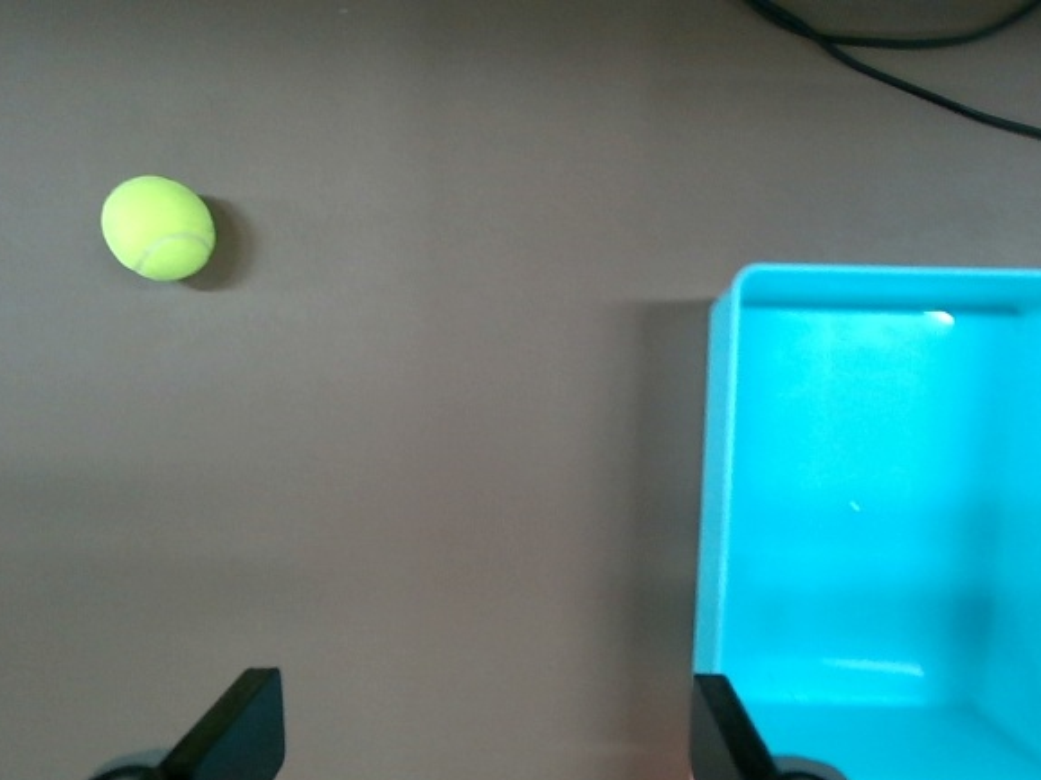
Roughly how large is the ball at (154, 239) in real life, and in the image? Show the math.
True size: about 6.7 cm
Endpoints: (142, 277), (174, 181)
Apparent size = sqrt((174 - 142)^2 + (277 - 181)^2) = 101 px
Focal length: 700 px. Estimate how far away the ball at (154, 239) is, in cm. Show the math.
Distance from the camera = focal length * true size / apparent size = 700 * 6.7 / 101 = 46.4 cm
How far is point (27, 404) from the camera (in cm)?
51.0
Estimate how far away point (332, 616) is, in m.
0.52
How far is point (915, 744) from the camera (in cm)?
47.0
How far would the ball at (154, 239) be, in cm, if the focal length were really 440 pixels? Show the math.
Distance from the camera = focal length * true size / apparent size = 440 * 6.7 / 101 = 29.2 cm
